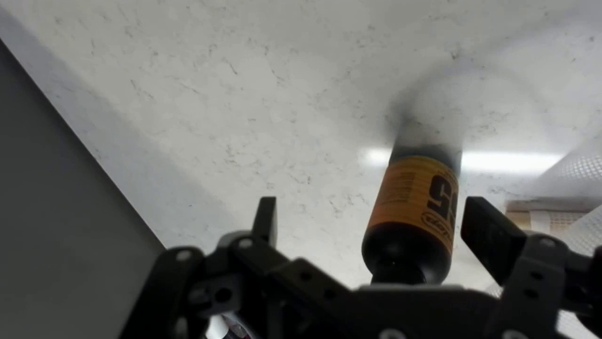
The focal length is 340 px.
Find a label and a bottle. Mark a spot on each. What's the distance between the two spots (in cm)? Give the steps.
Label: pixel (416, 199), depth ≈ 19.8 cm
Bottle: pixel (408, 237), depth ≈ 18.2 cm
Difference across the image ≈ 2.1 cm
Depth difference = 19.8 − 18.2 = 1.6 cm
Distance = √(difference across the image² + depth difference²) = √(2.1² + 1.6²) = 2.6 cm
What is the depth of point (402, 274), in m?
0.18
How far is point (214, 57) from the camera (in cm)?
24.2
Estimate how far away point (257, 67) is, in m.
0.23
